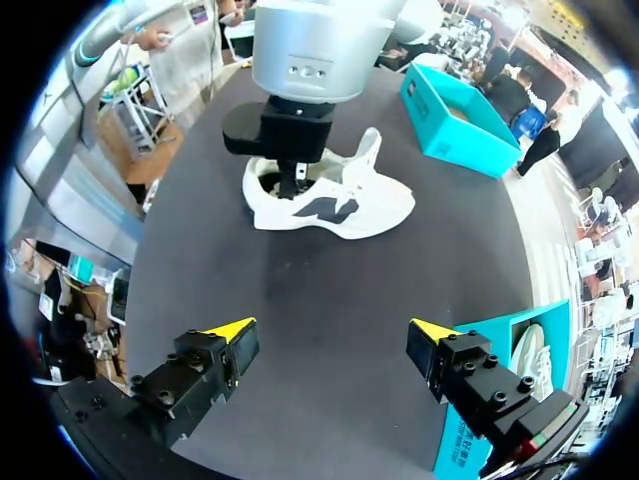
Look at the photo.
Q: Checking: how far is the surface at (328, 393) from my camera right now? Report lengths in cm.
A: around 26.9 cm
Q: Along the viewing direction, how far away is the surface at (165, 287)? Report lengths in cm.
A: around 28.7 cm
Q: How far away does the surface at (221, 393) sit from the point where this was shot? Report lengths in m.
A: around 0.058 m
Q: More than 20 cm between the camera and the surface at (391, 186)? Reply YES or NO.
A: YES
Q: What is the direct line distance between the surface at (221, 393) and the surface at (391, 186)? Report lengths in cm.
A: around 34.8 cm
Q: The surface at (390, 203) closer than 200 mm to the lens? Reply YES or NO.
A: NO
